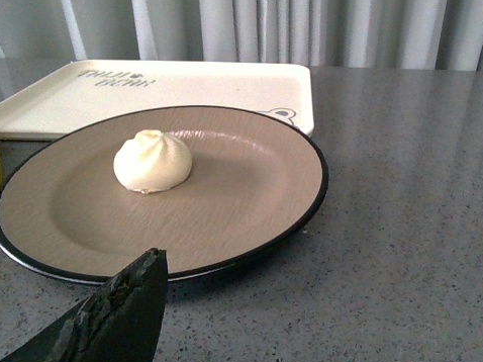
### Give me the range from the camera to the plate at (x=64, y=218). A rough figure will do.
10 in

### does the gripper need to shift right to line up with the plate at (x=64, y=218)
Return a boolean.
false

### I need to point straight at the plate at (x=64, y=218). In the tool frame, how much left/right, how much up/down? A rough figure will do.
6 in to the left, 4 in down

